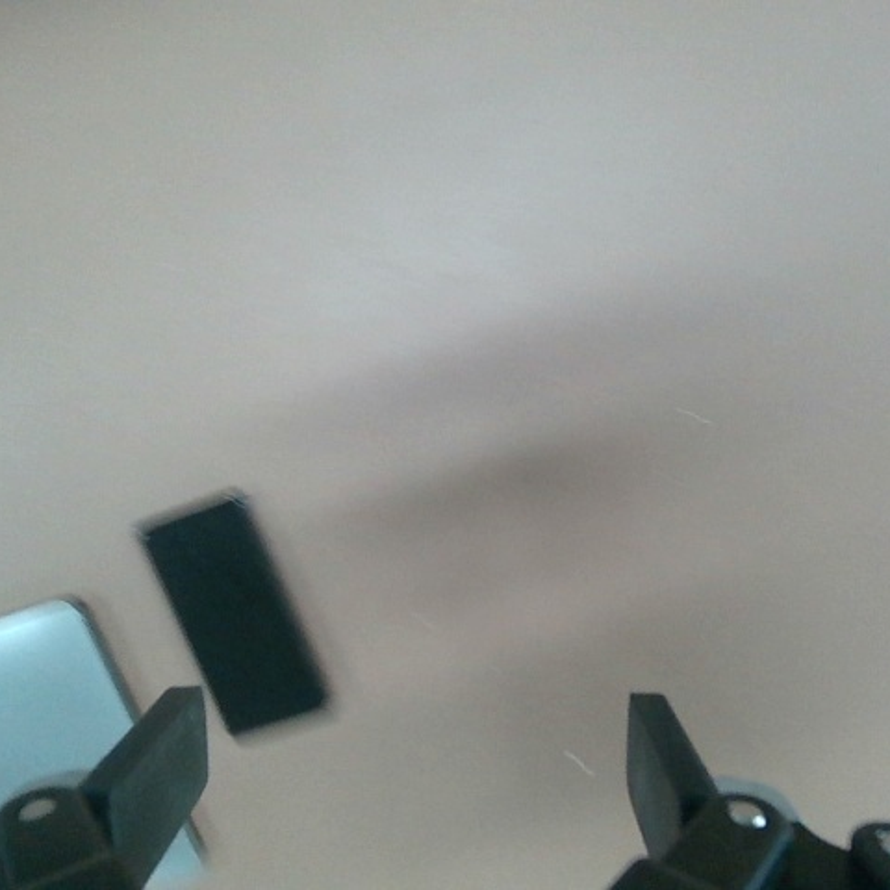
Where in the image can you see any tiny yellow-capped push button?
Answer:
I can't see the tiny yellow-capped push button here.
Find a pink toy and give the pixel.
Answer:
I don't see any pink toy in this image.
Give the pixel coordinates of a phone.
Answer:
(232,612)
